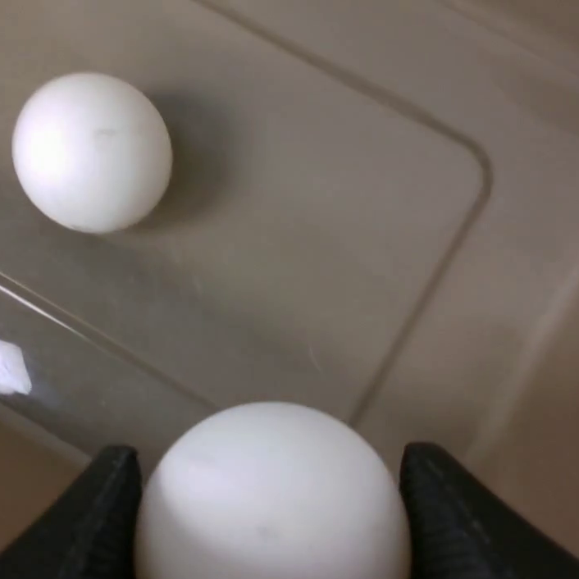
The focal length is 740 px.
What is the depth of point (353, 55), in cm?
20.4
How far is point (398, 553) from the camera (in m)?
0.099
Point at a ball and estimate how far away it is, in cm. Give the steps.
Location: (91, 138)
Opposite edges: (12, 152), (171, 152)
Size in pixels = 171 - 12 = 159 px
True size ≈ 3.9 cm
Distance = focal length × true size / size in pixels = 740 × 3.9 / 159 = 18.2 cm
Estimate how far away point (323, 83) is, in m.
0.205
